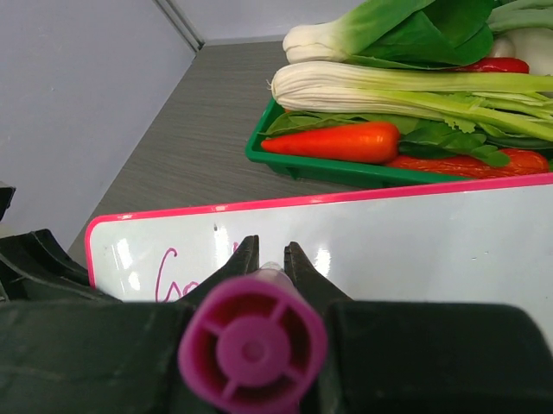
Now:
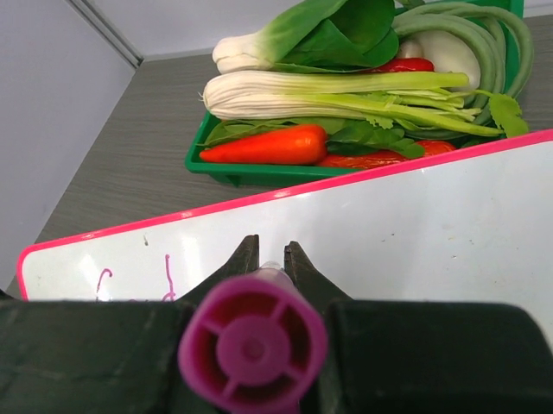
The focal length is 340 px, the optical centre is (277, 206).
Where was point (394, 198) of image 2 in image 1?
[496, 212]
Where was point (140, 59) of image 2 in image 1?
[201, 43]
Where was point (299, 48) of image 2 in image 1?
[382, 41]
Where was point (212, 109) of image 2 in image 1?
[279, 98]
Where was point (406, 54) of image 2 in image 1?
[496, 53]
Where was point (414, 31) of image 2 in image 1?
[512, 27]
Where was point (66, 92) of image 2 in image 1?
[130, 72]
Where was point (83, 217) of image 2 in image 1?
[138, 195]
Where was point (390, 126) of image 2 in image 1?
[471, 130]
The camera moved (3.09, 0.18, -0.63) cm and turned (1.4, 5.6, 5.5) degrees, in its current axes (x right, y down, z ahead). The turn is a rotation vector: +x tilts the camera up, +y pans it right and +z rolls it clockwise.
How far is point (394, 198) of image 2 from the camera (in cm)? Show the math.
Match in image 1: (496, 212)
Lens distortion: small
Corrected for the turn = (496, 212) rotated by (-1.4, -5.6, -5.5) degrees = (452, 201)
Disparity in x = 452 - 394 = 58 px
Pixels from centre = 452 - 277 = 175 px
Depth = (focal length * move right - pixels from centre * move ahead) / disparity = (340 * 3.09 - 175 * (-0.63)) / 58 = (1050.6 - (-110.25)) / 58 = 1160.85 / 58 = 20.0 cm
